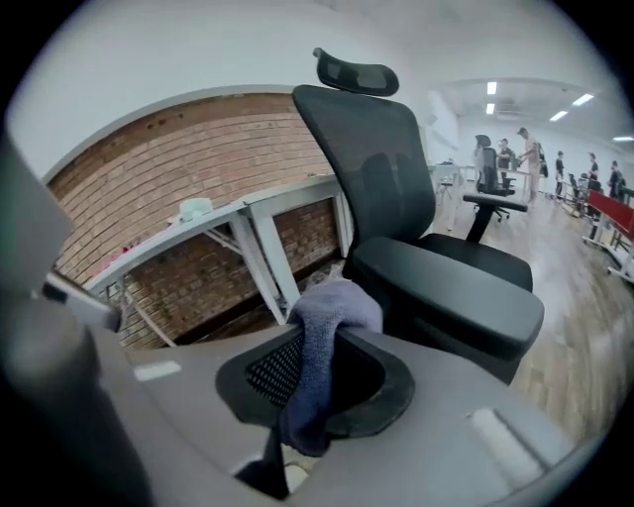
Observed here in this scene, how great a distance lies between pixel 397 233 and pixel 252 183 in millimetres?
858

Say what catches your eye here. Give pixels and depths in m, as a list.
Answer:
- cloth (322,336): 0.091 m

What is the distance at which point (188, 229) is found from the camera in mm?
279

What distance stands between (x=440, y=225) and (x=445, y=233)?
9.84 inches

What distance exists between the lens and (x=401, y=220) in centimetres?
43.3

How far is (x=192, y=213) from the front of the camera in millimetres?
385

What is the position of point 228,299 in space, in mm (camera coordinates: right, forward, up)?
(-638, 931, -322)

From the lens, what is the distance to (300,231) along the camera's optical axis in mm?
1140

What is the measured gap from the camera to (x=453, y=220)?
4.603ft

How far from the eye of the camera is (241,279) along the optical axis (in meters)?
0.956

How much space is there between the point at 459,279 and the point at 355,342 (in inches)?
5.30

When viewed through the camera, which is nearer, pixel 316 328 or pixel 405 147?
pixel 316 328

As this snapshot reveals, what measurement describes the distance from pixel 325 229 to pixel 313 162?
543 mm

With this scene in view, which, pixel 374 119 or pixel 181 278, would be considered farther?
pixel 181 278

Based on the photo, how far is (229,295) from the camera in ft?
3.043

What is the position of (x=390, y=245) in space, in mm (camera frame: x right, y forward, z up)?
(106, 211, 12)

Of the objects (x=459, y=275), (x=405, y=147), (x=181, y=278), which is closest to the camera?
(x=459, y=275)

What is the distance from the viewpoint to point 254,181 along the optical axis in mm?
840
